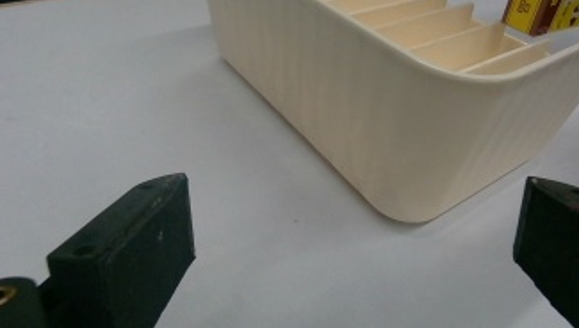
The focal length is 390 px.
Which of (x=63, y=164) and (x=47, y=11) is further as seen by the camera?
(x=47, y=11)

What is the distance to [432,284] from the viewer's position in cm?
18.6

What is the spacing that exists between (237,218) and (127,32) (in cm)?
25.1

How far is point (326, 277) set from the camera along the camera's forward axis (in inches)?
7.48

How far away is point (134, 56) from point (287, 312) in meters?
0.266

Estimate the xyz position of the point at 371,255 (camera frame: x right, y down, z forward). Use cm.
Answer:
(4.3, 4.8, 19.8)

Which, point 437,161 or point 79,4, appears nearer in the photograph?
point 437,161

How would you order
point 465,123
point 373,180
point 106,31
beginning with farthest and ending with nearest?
1. point 106,31
2. point 373,180
3. point 465,123

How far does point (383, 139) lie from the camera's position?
0.180 meters

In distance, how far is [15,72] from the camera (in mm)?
312

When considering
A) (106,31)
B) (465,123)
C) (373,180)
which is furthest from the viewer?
(106,31)

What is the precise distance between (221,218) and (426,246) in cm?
11.2

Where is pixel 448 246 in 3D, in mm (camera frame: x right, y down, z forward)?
(85, 45, 202)

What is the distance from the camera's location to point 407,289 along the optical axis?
18.4 centimetres

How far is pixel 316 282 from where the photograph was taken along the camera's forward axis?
7.39 inches

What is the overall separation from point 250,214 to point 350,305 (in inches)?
2.92

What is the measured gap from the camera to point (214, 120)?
279mm

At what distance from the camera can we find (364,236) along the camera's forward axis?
20.7 cm

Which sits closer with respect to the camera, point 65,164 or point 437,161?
point 437,161

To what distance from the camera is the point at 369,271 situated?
0.628 ft

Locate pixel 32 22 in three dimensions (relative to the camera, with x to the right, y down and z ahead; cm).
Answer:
(-24.1, -13.3, 38.1)

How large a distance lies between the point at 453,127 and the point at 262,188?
4.69 inches

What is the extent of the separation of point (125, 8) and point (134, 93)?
166 millimetres
